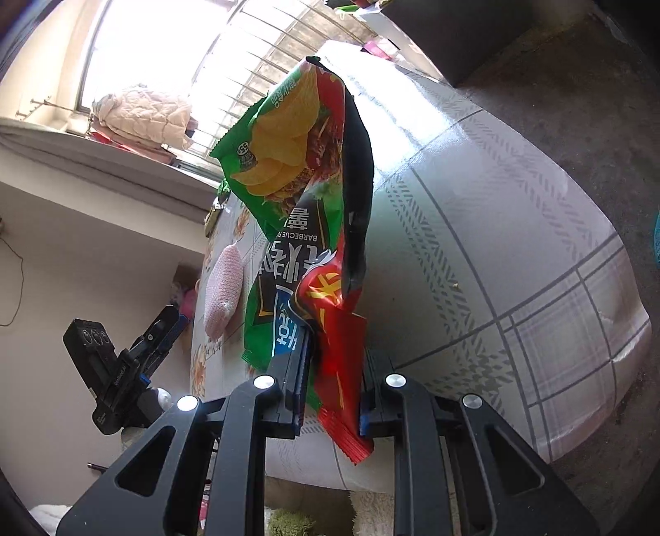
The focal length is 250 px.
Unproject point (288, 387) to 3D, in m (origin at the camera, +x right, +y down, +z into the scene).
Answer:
(-0.013, 0.038, 0.076)

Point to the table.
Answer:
[474,231]

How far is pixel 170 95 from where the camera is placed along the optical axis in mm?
1366

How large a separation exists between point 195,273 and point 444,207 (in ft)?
5.031

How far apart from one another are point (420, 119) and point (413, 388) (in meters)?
0.178

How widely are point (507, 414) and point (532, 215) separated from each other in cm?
8.7

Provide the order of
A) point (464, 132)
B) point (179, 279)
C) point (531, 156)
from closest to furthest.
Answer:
1. point (531, 156)
2. point (464, 132)
3. point (179, 279)

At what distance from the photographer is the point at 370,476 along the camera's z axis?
0.371ft

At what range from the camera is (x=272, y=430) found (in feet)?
0.214

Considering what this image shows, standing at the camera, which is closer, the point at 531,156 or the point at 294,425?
the point at 294,425

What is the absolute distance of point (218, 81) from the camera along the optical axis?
5.137 feet

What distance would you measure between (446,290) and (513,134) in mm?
97

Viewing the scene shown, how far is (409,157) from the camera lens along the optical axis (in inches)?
6.16

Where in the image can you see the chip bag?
(297, 173)

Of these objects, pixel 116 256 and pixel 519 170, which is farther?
pixel 116 256

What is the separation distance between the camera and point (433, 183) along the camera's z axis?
0.444ft

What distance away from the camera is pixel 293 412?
2.71 inches

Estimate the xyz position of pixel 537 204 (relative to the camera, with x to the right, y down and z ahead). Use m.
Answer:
(0.094, -0.030, 0.083)

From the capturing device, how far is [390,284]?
0.143 m
